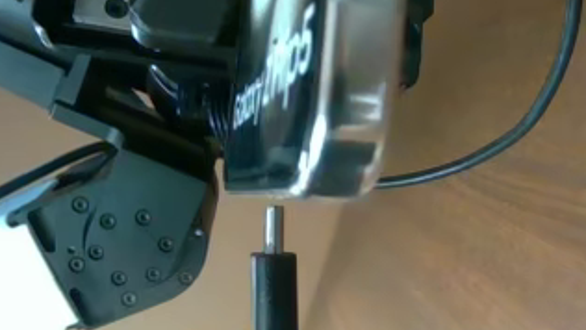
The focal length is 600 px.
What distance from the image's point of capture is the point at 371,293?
0.661 m

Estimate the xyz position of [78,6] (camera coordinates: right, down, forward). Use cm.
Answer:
(-5.5, -4.1, 15.2)

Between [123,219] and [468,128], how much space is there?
0.389m

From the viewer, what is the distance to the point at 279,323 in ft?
0.294

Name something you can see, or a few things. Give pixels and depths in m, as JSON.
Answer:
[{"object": "thin black charger", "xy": [275, 279], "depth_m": 0.094}]

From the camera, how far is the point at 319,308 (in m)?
0.844

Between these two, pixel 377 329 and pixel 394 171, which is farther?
pixel 394 171

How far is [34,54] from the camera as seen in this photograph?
230mm

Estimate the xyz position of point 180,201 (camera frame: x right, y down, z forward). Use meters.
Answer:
(-0.042, 0.014, 0.229)

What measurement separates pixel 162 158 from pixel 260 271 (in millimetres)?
143

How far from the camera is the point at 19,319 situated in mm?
249

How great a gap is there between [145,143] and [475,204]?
32.7cm

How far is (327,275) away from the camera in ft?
2.791

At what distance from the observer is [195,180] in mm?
227

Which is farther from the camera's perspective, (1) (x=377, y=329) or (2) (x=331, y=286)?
(2) (x=331, y=286)

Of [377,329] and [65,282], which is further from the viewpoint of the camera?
[377,329]

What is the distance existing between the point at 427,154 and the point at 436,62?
121 millimetres

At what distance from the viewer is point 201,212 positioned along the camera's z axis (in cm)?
23.3
